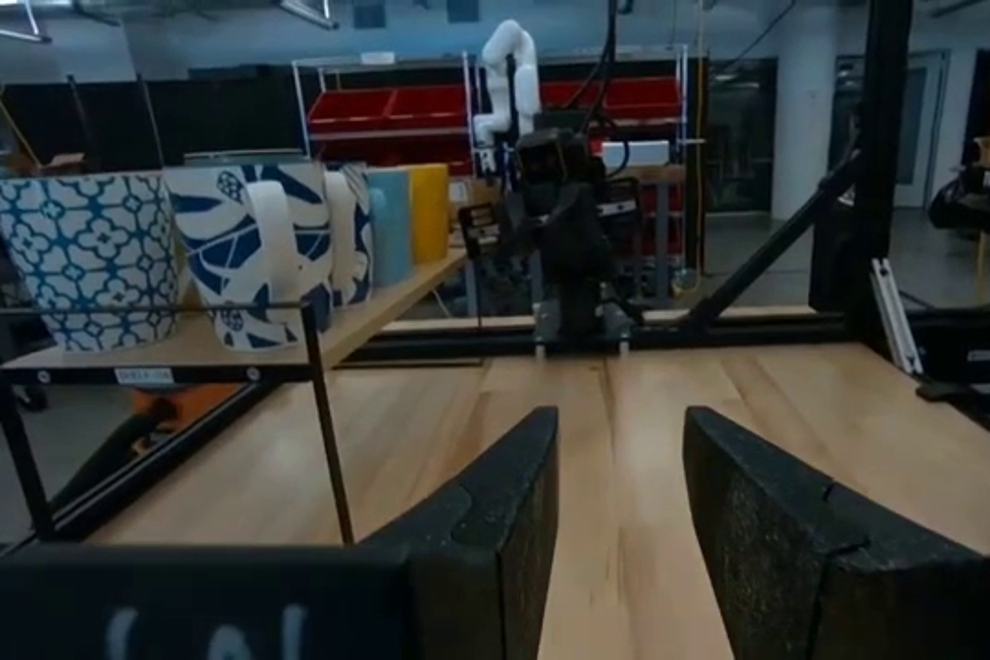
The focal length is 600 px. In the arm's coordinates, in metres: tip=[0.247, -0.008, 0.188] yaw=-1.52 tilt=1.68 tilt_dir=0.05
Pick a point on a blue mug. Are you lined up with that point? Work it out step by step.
Blue mug: at (87, 235)
Going straight down, the gripper lands: below the image
Offset right in the image ≈ -0.293 m
Offset up in the image ≈ 0.239 m
Image right, in the arm's axes = (cos(yaw), sin(yaw)) = (cos(-1.52), sin(-1.52)) = (0.051, -0.999)
Image up, in the arm's axes = (-sin(yaw), cos(yaw)) = (0.999, 0.051)
Move = offset right × image right + offset up × image up = -0.293 × (0.051, -0.999) + 0.239 × (0.999, 0.051) = (0.224, 0.305) m
New position = tip + move = (0.247, -0.008) + (0.224, 0.305) = (0.471, 0.297) m
Length of the move = √(0.224² + 0.305²) = 0.378 m
Lined up (within 0.02 m)? 0.378 ≥ 0.02, so no
